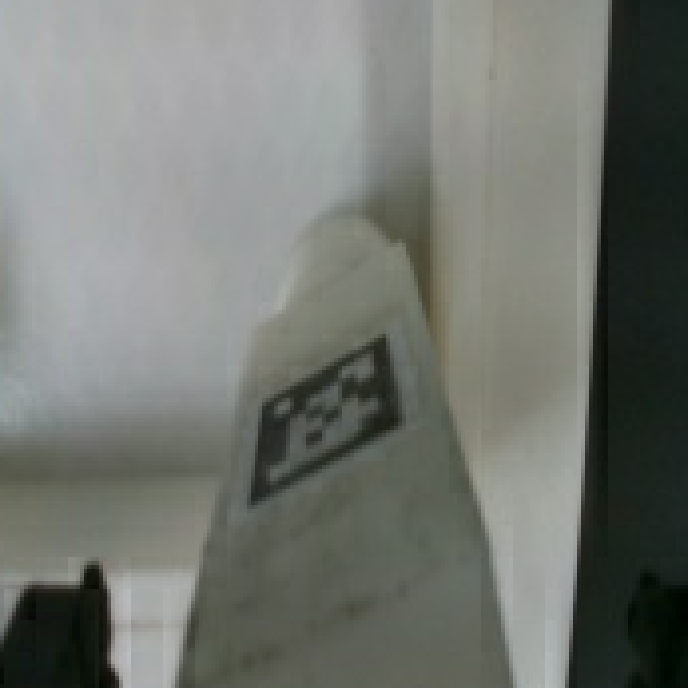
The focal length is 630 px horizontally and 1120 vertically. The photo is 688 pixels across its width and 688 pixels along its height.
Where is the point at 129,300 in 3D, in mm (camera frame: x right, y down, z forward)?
(-50, -6, 144)

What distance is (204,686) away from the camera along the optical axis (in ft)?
0.201

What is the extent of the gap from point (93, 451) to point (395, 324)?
86 millimetres

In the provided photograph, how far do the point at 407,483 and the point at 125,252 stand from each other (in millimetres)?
94

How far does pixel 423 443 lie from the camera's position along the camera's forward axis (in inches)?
2.97

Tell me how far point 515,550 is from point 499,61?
5.6 centimetres

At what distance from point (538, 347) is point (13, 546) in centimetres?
11.2

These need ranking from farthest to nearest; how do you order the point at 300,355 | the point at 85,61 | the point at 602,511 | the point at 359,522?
the point at 602,511, the point at 85,61, the point at 300,355, the point at 359,522

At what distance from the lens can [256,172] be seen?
14.0 cm

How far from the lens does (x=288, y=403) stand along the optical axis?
9.5 cm

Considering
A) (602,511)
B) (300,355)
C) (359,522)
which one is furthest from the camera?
(602,511)

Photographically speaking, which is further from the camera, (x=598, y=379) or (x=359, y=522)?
(x=598, y=379)

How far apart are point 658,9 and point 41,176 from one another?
0.454 feet

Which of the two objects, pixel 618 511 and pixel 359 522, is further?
pixel 618 511

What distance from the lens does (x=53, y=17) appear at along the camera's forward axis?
0.435ft

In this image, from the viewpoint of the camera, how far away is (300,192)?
142 mm

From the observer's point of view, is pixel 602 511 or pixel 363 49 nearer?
pixel 363 49

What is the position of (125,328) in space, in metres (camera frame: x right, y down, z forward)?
(-0.051, -0.002, 0.146)

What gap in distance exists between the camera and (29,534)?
0.138m

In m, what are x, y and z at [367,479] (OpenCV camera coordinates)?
(0.003, 0.009, 0.074)

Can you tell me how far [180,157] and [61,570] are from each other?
0.181ft

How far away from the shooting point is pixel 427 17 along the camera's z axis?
13.6 cm

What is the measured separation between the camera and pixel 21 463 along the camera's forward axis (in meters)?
0.150
